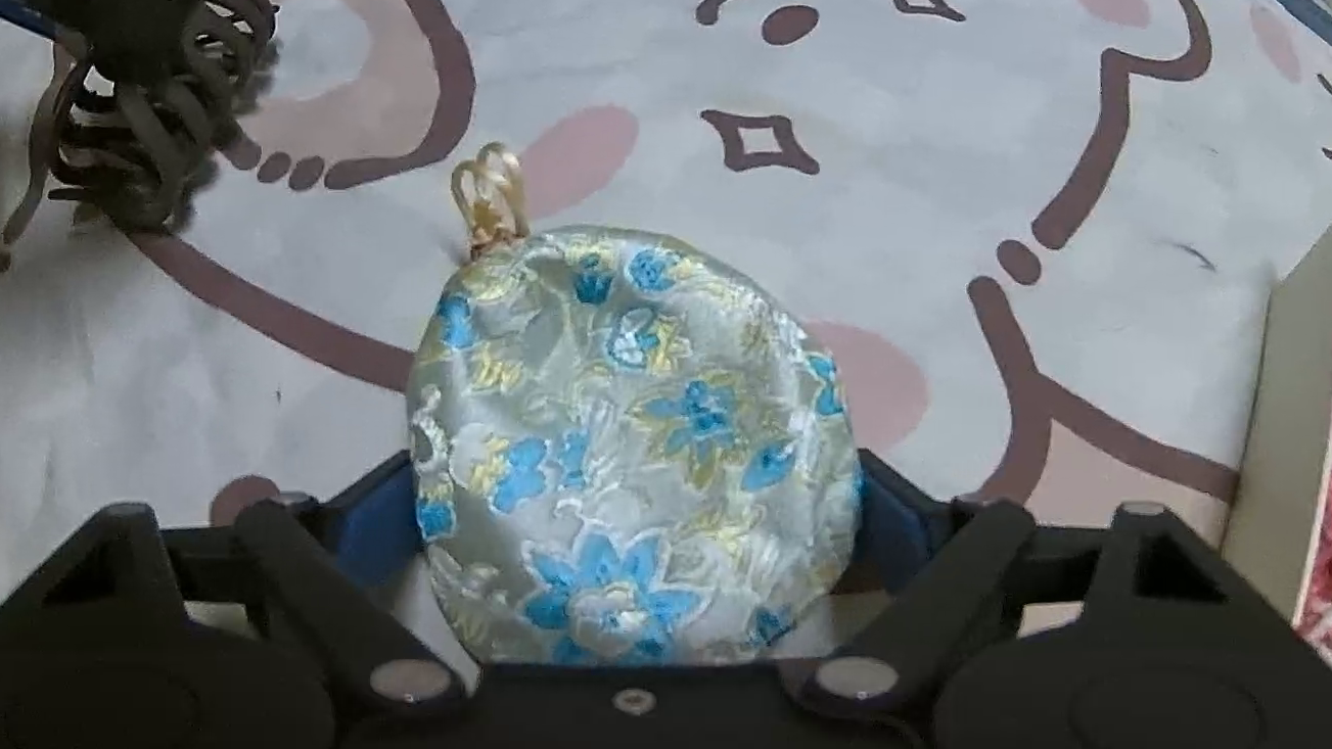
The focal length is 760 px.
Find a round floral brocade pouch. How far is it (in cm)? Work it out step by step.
Location: (634, 464)
Edges: (407, 405), (845, 405)
Apparent size = 845 − 407 = 438 px
Real size ≈ 7.2 cm
Depth = focal length × real size / apparent size = 760 × 7.2 / 438 = 12.5 cm
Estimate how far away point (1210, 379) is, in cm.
17.3
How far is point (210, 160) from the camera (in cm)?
21.0
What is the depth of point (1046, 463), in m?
0.16
